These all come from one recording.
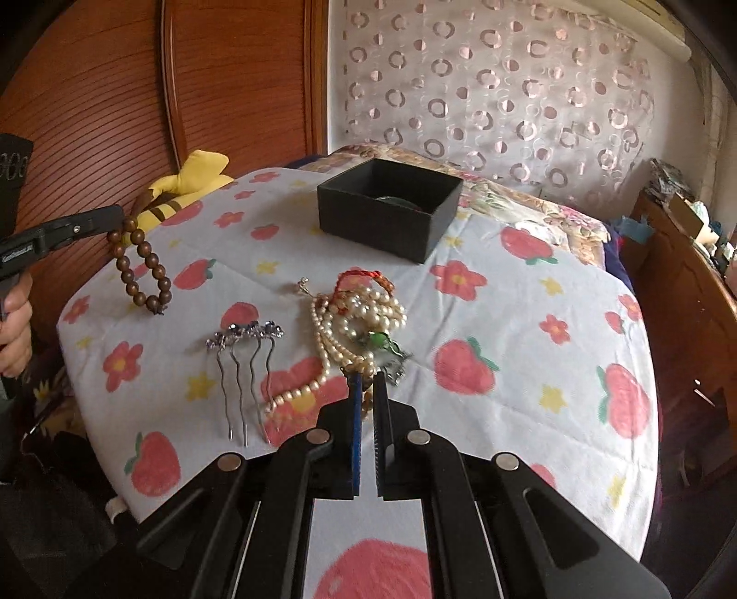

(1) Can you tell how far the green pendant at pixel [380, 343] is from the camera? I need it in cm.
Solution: ~19.9cm.
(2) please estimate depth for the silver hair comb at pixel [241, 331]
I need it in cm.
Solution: ~21.6cm.
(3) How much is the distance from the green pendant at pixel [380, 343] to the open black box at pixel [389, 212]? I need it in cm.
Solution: ~12.8cm.
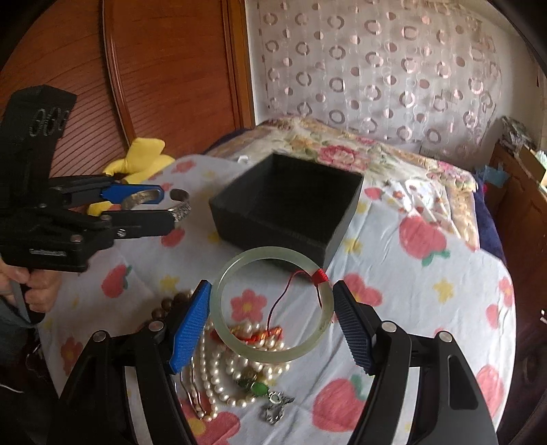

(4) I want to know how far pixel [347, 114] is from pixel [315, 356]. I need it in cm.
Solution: ~201.6cm.
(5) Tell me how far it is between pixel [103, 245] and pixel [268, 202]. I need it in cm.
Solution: ~21.8cm.
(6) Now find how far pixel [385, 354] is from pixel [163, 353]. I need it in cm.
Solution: ~8.1cm.
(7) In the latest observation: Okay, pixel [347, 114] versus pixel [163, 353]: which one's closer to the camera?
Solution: Pixel [163, 353].
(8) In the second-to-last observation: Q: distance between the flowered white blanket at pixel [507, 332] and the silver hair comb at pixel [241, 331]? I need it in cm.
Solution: ~22.2cm.
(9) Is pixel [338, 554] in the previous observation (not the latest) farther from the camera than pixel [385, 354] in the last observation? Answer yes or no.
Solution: Yes.
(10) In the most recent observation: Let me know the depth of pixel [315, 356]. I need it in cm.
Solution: ~14.8cm.
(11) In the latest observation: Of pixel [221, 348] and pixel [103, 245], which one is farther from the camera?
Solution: Pixel [221, 348].
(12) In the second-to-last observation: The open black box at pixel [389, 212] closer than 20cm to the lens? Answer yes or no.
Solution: No.
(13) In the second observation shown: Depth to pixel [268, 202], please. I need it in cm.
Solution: ~28.5cm.
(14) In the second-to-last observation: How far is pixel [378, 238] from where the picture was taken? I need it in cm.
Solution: ~28.2cm.
